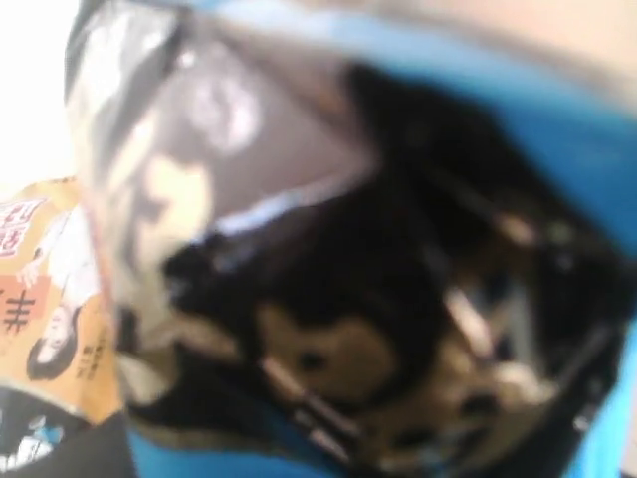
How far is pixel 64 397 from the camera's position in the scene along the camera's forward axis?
0.157m

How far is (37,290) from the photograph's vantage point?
184mm

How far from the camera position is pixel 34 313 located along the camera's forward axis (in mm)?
180

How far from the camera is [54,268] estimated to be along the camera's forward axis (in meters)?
0.184

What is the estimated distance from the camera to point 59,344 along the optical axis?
0.551ft

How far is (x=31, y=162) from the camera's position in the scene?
0.320 meters

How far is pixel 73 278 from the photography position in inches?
7.00

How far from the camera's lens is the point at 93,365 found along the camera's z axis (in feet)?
0.527

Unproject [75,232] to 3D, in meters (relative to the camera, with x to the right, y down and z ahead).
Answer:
(-0.092, 0.005, 0.188)

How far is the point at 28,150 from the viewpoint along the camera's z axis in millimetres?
331

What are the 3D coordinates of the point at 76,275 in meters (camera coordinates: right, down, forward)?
(-0.086, 0.020, 0.178)
